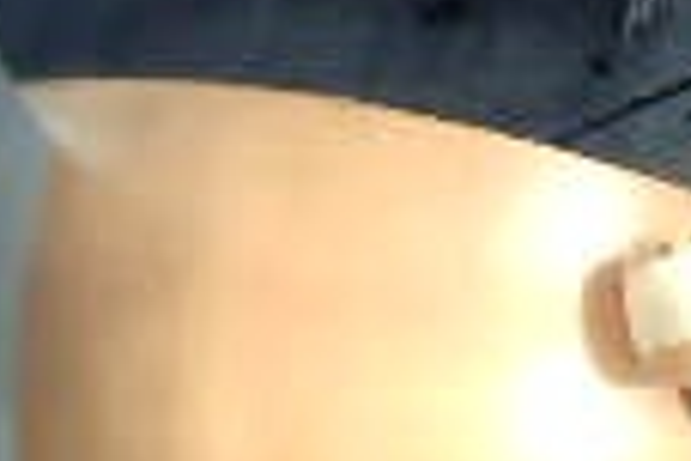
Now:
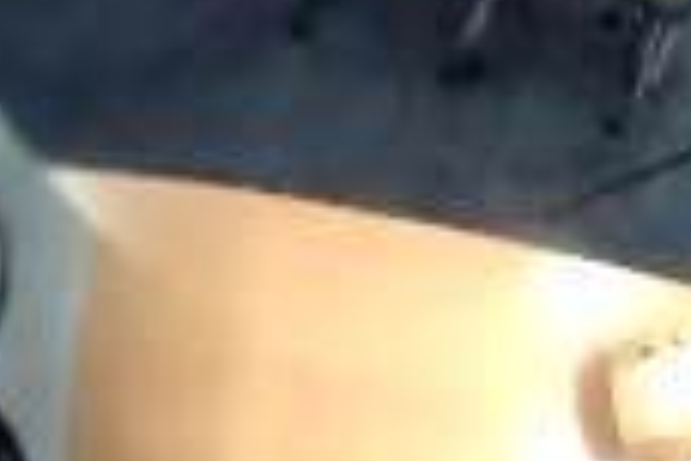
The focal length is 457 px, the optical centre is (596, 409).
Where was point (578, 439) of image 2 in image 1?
[586, 351]
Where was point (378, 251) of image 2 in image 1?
[365, 145]
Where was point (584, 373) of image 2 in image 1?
[594, 275]
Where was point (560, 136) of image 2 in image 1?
[547, 73]
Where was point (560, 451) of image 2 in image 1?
[566, 365]
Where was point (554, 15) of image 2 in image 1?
out of view
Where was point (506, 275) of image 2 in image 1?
[506, 172]
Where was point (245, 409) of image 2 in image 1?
[214, 320]
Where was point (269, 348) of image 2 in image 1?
[242, 251]
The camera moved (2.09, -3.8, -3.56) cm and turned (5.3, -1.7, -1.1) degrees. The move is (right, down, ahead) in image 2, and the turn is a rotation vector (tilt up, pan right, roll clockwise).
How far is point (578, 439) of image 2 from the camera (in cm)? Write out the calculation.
Match in image 1: (586, 351)
Lens distortion: small
Corrected for the turn = (586, 351) rotated by (-5.3, 1.7, 1.1) degrees = (600, 394)
Parallax in y = 394 - 439 = -45 px
Pixels from centre = 394 - 409 = -15 px
Depth = (focal length × move down - pixels from centre × move ahead) / parallax = (457 × (-3.8) - (-15) × (-3.56)) / (-45) = (-1736.6 - 53.4) / (-45) = -1790 / (-45) = 39.8 cm
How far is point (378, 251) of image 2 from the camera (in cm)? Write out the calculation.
Match in image 1: (365, 145)
Lens distortion: too large to triangulate
Depth by eye ≈ 32.4 cm
